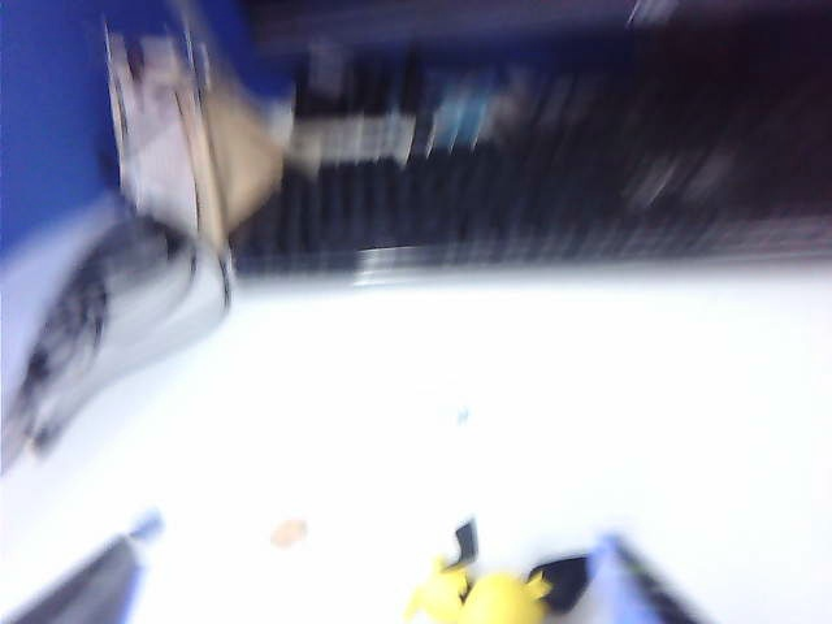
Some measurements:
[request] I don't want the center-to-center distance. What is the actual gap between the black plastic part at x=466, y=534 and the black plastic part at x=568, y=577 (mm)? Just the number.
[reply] 25
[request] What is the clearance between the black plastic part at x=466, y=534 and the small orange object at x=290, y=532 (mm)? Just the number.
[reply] 76
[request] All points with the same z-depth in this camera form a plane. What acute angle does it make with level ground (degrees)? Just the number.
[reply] 49
